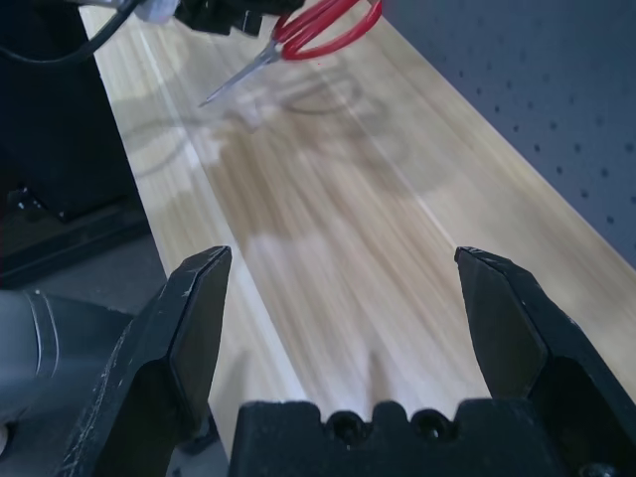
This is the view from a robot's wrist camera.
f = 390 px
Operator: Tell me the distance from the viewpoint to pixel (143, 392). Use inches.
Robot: 2.9 in
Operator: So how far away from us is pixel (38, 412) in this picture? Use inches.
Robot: 12.4 in
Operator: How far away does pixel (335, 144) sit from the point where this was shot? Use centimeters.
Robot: 32.7 cm
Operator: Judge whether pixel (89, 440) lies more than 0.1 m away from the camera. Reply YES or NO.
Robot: NO
